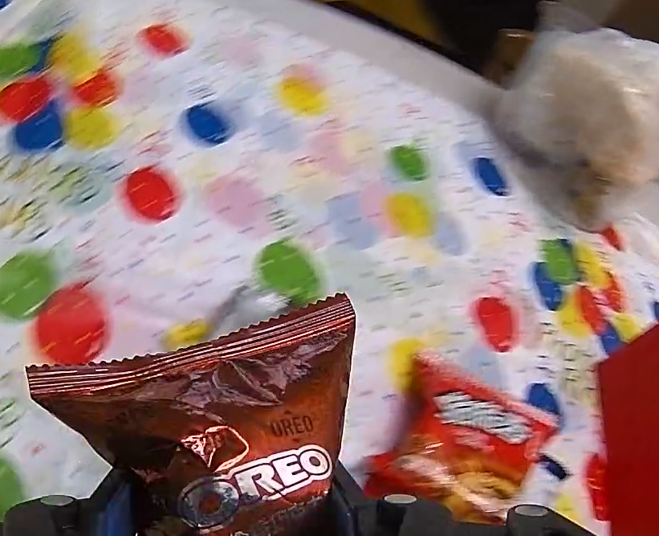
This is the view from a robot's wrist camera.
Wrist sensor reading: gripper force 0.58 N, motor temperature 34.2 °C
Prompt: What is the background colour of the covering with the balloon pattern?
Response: White.

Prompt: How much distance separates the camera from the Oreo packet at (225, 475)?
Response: 11.7 cm.

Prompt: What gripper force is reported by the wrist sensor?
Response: 0.58 N.

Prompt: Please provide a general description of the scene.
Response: A brown Oreo packet is at the gripper in the foreground, above a surface with a white covering patterned with colourful balloons. A red snack packet lies on the covering nearby, and a translucent plastic bag with pale contents is towards the upper right. Part of a plain red object is visible at the right edge.

